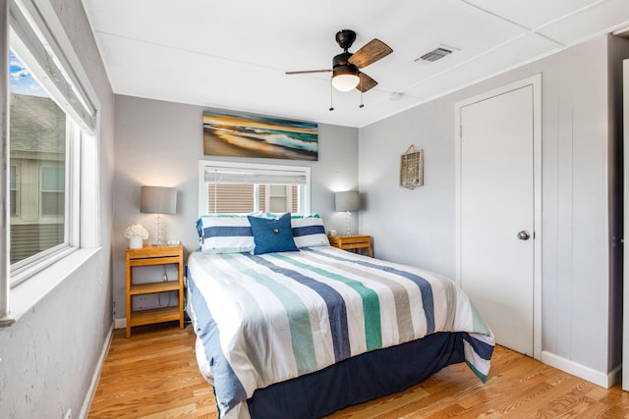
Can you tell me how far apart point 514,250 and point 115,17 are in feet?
11.0

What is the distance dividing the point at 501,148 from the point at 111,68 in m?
3.38

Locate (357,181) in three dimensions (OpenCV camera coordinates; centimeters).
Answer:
(62, -41, 457)

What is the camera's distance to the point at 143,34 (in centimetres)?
217

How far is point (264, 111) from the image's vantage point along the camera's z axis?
151 inches

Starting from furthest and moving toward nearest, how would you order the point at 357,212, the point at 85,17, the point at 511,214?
the point at 357,212 > the point at 511,214 > the point at 85,17

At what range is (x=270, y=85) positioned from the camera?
3.04 meters

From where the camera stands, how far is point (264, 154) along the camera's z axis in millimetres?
3898

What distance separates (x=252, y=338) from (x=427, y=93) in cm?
293

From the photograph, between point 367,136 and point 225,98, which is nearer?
point 225,98

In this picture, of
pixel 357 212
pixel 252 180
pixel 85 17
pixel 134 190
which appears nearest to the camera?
pixel 85 17

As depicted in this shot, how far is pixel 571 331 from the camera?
2293 mm

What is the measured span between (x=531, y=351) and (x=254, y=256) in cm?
247

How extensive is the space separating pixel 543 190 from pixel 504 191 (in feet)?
0.96

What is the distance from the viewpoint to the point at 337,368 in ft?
5.77

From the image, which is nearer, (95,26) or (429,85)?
(95,26)

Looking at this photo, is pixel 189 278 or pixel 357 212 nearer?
pixel 189 278

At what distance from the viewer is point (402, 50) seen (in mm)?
2398

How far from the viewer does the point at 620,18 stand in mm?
1979

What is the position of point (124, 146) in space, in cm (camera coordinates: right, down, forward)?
(-194, -64, 324)

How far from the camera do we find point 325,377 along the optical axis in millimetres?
1727

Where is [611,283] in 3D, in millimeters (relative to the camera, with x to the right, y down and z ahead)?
(2001, 496, 2133)

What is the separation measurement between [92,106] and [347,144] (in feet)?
10.2
